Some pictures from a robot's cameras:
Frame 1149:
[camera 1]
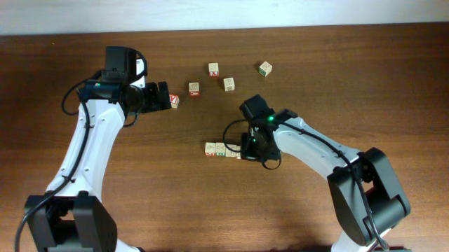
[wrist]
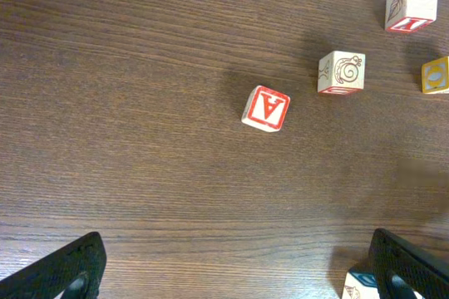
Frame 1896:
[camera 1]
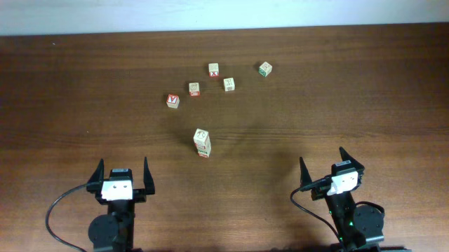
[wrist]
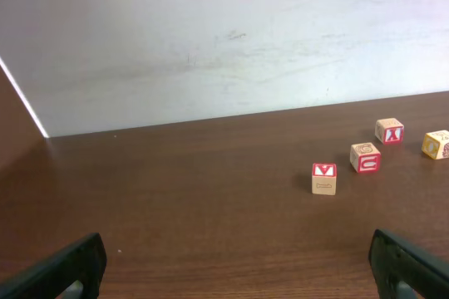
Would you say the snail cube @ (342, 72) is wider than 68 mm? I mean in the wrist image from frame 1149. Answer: no
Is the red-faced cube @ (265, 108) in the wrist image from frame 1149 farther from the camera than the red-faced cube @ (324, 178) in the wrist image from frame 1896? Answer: no
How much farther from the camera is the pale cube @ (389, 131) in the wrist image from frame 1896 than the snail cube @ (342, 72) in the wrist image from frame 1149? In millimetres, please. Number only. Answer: 200
